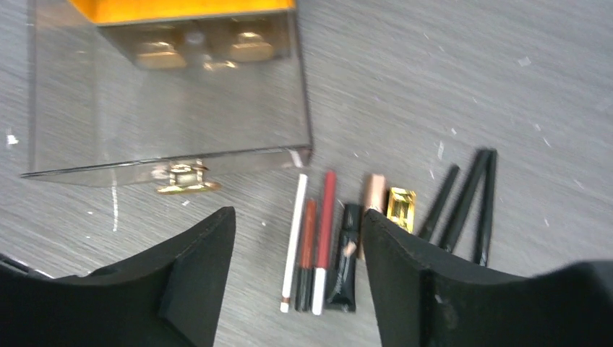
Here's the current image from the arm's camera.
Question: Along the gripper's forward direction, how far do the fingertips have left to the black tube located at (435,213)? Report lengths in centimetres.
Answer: 8.3 centimetres

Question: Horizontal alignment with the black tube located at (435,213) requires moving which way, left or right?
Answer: right

